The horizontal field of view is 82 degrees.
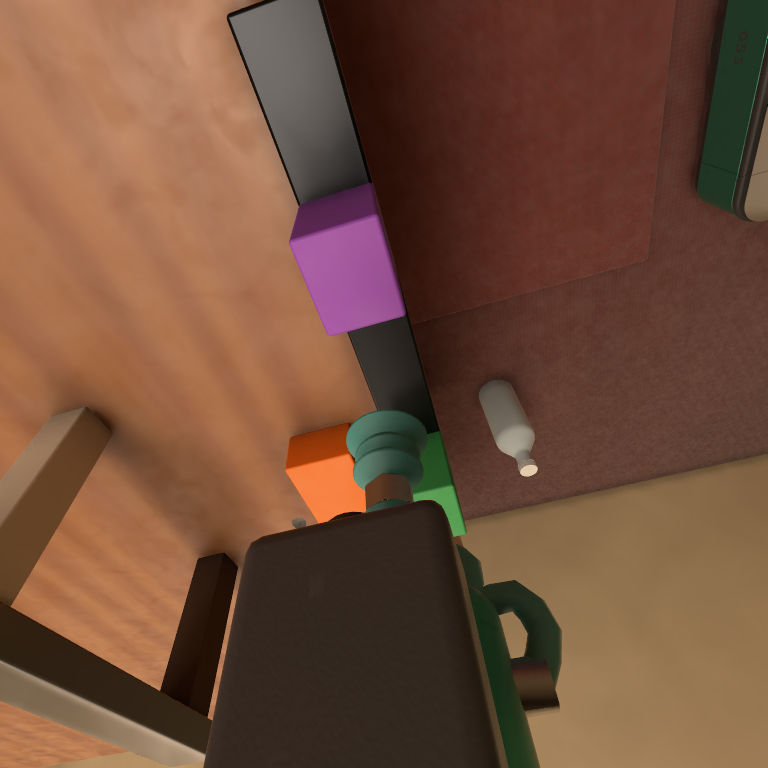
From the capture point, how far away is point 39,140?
21.1cm

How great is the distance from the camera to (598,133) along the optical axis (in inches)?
34.19

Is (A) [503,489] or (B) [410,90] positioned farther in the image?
(A) [503,489]

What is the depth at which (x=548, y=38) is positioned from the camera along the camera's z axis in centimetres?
77.0

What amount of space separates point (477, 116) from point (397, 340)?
75.7cm

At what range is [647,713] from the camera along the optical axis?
1.111 metres

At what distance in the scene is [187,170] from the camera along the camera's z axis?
0.732 feet

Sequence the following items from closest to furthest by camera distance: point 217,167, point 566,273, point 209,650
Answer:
point 217,167
point 209,650
point 566,273

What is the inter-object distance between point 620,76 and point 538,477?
115.7cm

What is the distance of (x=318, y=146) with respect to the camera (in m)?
0.208

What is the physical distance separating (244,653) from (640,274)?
4.098ft

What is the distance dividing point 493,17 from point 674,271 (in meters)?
0.715

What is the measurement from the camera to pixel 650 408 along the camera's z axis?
136.4 cm

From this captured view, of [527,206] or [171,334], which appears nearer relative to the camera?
[171,334]

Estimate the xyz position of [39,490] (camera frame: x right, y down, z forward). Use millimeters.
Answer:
(-203, 63, 258)

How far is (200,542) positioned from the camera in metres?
0.419

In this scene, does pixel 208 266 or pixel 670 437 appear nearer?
pixel 208 266

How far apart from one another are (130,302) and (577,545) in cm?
157.3

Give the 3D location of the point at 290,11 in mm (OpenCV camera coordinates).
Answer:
(-38, -151, 178)

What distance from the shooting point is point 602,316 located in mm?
1145

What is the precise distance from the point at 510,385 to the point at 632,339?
34.8 centimetres

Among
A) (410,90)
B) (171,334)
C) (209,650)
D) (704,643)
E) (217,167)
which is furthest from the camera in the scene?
(704,643)

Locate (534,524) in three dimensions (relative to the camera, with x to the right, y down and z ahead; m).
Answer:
(0.542, 0.506, 1.575)
